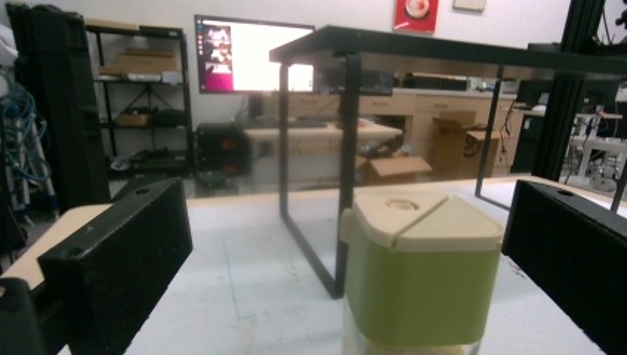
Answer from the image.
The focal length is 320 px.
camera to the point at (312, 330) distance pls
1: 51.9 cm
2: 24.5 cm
2
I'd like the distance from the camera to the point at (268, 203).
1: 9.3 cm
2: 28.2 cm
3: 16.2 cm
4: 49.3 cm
4
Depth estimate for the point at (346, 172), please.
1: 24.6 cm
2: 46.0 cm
1
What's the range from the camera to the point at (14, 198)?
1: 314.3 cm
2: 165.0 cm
2
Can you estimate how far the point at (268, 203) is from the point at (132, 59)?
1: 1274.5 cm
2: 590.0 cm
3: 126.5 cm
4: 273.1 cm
4
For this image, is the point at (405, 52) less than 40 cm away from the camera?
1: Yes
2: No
1
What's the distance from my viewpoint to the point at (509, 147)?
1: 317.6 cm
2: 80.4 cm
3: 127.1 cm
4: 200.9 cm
1
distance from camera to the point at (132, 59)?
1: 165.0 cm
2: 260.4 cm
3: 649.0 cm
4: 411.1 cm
2
